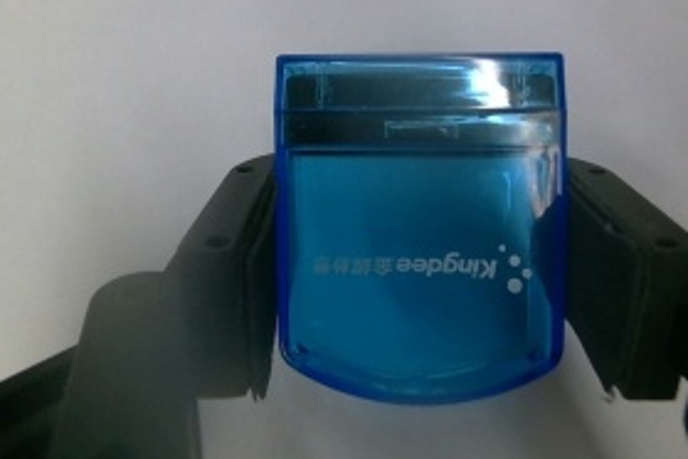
The depth of the blue case located at (x=422, y=141) is 8.4 cm.
The width of the blue case located at (x=422, y=141) is 4.4 cm.
